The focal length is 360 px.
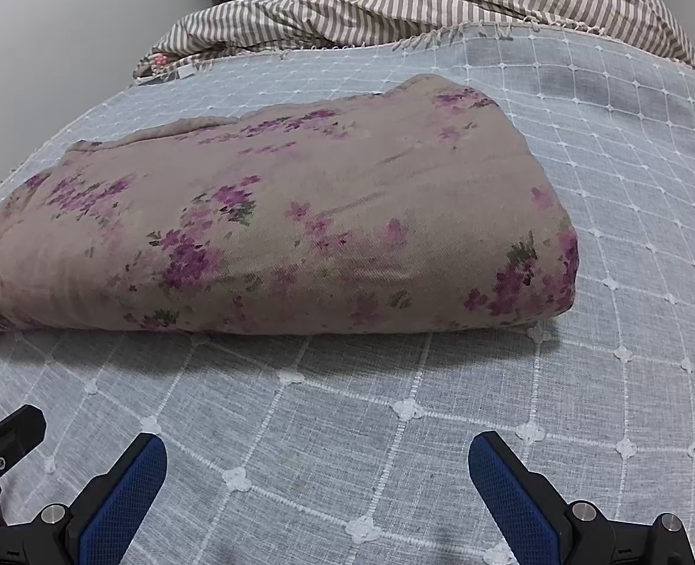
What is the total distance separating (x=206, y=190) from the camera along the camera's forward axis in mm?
207

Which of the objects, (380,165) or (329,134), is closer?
(380,165)

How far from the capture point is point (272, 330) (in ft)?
0.647

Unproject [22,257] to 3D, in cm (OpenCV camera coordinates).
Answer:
(-24.4, -2.9, 19.7)

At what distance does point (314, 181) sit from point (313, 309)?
7.3cm

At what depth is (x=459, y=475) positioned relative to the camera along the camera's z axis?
16.2 cm

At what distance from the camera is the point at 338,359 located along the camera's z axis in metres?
0.216

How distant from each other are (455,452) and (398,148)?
18.1 cm

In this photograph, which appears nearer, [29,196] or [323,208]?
[323,208]

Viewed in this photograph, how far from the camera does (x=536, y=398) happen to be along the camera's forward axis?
0.613 ft

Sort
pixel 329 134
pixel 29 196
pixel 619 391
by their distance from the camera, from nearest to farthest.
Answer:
pixel 619 391, pixel 329 134, pixel 29 196

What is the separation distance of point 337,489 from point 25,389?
275 millimetres

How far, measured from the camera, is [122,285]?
183 millimetres

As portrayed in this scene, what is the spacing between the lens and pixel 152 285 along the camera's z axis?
18.2cm

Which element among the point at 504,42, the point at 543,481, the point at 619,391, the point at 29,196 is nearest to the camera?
the point at 543,481

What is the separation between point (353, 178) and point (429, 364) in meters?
0.116

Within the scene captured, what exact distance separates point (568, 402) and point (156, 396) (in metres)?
0.258

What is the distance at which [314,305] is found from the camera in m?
0.184

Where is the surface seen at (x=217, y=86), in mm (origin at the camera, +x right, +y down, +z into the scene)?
(-270, -438, 682)

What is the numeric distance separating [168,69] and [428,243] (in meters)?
1.070

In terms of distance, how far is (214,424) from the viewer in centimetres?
19.0

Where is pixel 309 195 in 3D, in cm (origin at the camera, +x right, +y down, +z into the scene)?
(-2.0, -4.8, 19.4)

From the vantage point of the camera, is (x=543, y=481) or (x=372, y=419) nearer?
(x=543, y=481)
